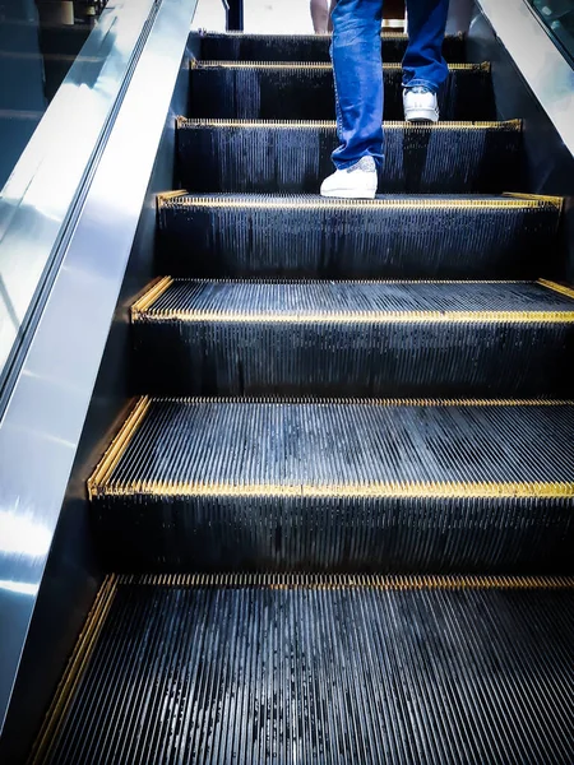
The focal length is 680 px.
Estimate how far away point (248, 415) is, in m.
1.468
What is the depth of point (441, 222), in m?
1.677
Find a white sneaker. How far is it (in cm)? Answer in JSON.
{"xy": [352, 181], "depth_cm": 178.6}
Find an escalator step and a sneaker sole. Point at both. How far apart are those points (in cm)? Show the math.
Escalator step: at (357, 236), depth ≈ 168.9 cm
Sneaker sole: at (348, 194), depth ≈ 179.5 cm
Gap across the image ≈ 13.4 cm
Depth gap = 179.5 − 168.9 = 10.6 cm
Total distance = √(gap across the image² + depth gap²) = √(13.4² + 10.6²) = 17.1 cm
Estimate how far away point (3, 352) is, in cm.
112.3
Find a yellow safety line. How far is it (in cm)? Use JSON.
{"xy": [334, 124], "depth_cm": 194.1}
